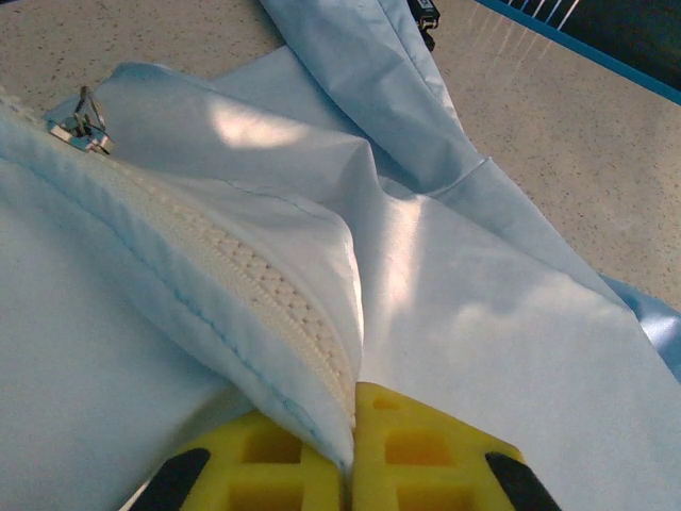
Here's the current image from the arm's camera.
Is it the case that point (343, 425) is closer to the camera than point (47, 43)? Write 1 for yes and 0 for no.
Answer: 1
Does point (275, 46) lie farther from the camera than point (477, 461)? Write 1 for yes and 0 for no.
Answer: 1
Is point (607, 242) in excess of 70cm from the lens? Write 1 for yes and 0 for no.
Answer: 0
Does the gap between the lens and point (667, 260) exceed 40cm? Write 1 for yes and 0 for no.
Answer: 0
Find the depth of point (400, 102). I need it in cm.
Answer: 29.1cm
